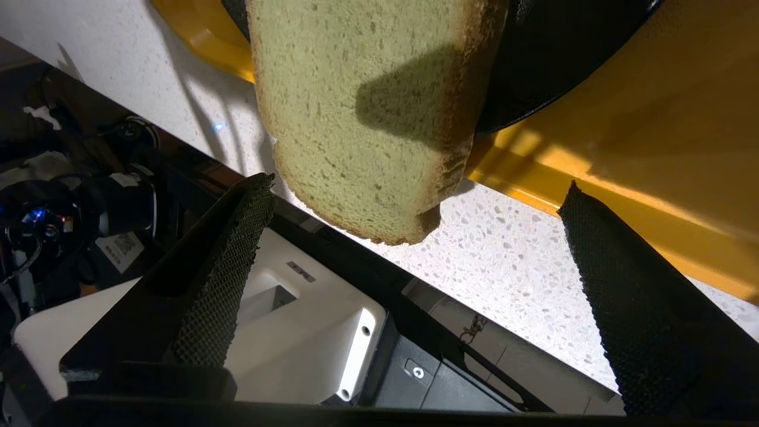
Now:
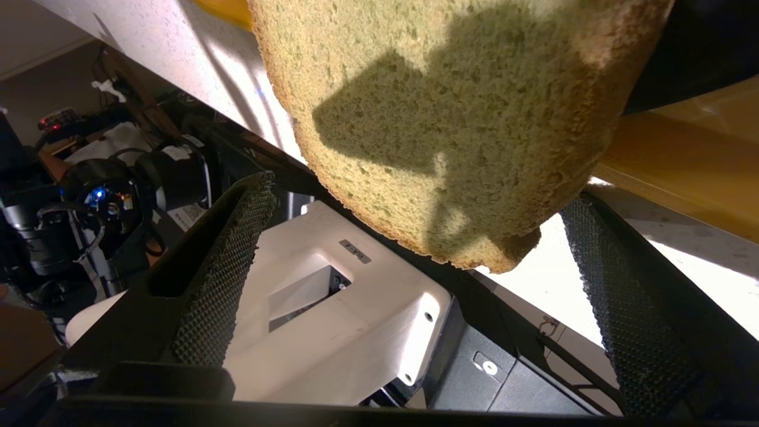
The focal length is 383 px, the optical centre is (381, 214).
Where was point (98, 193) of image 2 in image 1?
[37, 214]
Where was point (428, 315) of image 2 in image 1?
[365, 329]
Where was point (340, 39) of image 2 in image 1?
[318, 87]
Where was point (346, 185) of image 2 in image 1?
[309, 189]
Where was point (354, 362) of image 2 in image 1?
[298, 368]
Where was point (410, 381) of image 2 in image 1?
[347, 396]
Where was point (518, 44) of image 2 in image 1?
[419, 97]
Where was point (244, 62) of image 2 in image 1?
[220, 99]
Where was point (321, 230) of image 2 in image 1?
[270, 252]
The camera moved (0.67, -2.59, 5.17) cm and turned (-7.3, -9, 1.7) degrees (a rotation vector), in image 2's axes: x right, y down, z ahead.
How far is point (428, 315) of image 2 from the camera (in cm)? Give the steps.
Same point in image 1: (365, 329)
Lens distortion: small
With the camera's turn undone = (365, 329) rotated by (7.3, 9, -1.7) degrees = (428, 277)
Disparity in y = 277 - 315 = -38 px
Pixels from centre = 277 - 214 = 63 px
Depth = (focal length * move down - pixels from centre * move ahead) / disparity = (383 * (-2.59) - 63 * 5.17) / (-38) = (-991.97 - 325.71) / (-38) = -1317.68 / (-38) = 34.7 cm
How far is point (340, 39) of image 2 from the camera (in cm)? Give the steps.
Same point in image 1: (318, 87)
Lens distortion: small
With the camera's turn undone = (318, 87) rotated by (7.3, 9, -1.7) degrees = (373, 34)
Disparity in x = 373 - 340 = 33 px
Pixels from centre = 373 - 381 = -8 px
Depth = (focal length * move right - pixels from centre * move ahead) / disparity = (383 * 0.67 - (-8) * 5.17) / 33 = (256.61 - (-41.36)) / 33 = 297.97 / 33 = 9.0 cm
